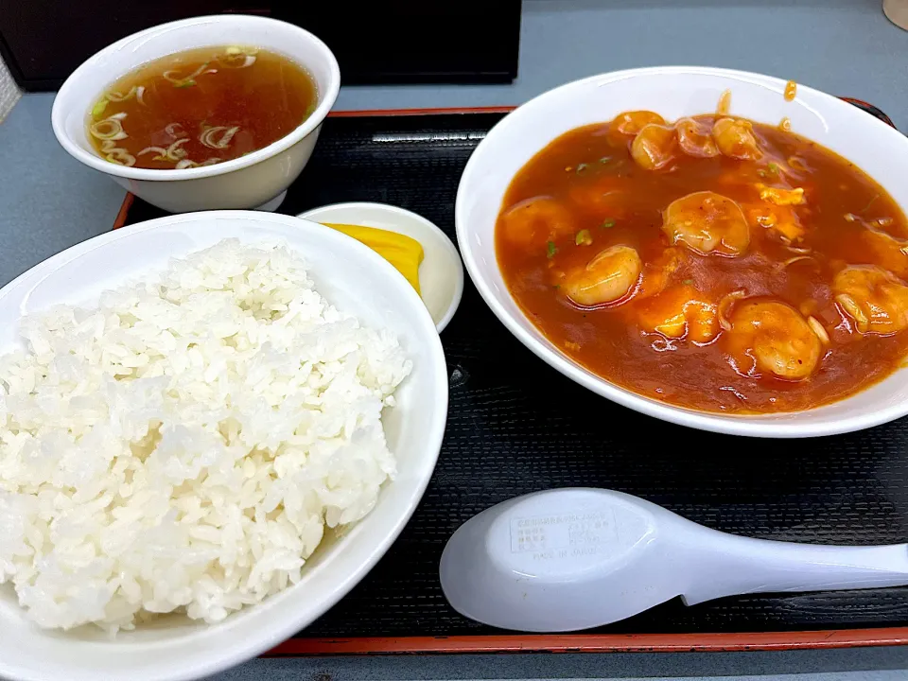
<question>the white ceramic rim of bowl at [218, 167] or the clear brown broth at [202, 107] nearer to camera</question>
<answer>the white ceramic rim of bowl</answer>
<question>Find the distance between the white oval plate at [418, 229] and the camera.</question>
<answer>36 cm</answer>
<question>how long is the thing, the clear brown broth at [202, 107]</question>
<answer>10 cm</answer>
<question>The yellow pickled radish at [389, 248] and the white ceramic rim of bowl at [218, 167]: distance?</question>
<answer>7 cm</answer>
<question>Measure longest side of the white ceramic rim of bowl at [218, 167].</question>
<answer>11 cm</answer>
